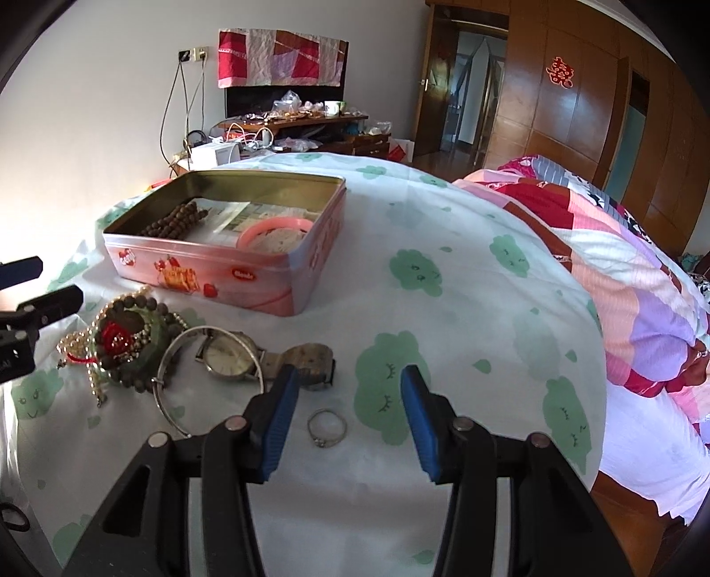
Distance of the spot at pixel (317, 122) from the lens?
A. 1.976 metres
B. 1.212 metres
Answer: B. 1.212 metres
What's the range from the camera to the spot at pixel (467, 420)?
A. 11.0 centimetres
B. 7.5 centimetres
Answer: B. 7.5 centimetres
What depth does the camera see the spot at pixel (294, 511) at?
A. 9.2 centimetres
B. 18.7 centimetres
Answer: A. 9.2 centimetres
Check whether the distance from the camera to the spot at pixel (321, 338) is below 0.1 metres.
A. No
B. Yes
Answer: A. No
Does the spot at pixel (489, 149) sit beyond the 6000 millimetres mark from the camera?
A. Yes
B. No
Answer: B. No
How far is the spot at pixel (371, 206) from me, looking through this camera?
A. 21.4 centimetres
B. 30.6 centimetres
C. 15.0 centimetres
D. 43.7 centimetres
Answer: B. 30.6 centimetres
